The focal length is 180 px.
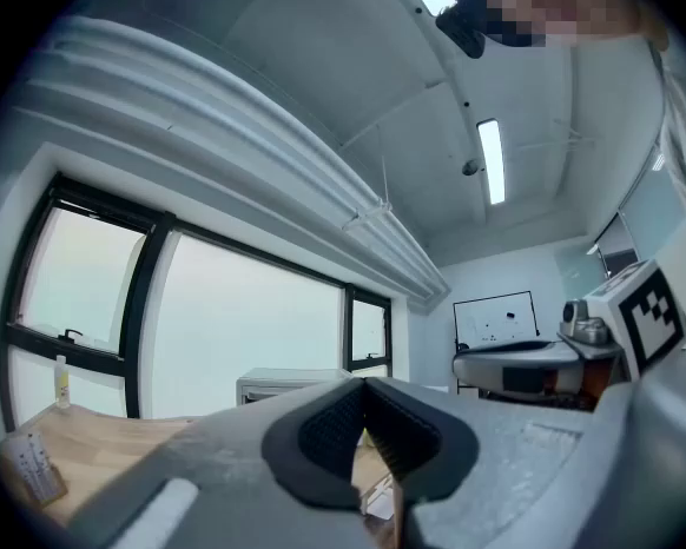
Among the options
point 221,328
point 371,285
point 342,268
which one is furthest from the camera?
point 371,285

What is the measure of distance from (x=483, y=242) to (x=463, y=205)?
782 mm

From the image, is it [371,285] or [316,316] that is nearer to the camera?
[316,316]

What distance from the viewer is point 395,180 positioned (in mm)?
2134

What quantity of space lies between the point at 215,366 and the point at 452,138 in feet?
9.43

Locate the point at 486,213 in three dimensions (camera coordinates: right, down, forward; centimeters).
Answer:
(247.6, -111.1, 251.0)

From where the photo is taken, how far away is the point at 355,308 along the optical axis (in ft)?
6.93

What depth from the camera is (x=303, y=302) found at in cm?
163.4

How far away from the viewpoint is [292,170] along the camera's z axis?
2.928 ft

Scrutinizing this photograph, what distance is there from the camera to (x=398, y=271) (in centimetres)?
214.5

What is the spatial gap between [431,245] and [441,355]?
2.05 meters

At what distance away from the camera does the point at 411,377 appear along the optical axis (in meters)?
2.19

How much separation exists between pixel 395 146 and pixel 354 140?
0.49 meters

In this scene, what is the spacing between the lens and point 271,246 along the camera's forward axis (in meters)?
1.30

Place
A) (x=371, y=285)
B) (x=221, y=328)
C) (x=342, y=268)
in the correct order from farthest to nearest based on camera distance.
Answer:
(x=371, y=285) → (x=342, y=268) → (x=221, y=328)

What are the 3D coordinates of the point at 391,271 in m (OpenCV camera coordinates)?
(0.631, -0.041, 2.248)

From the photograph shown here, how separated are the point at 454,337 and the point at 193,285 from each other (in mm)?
3226

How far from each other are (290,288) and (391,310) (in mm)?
1641

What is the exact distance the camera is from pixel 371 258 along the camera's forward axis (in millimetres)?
1954

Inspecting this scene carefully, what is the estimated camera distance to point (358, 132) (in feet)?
4.93

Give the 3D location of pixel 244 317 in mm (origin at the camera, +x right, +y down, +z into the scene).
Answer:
(-717, 303, 1193)

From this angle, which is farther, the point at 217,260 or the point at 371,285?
the point at 371,285
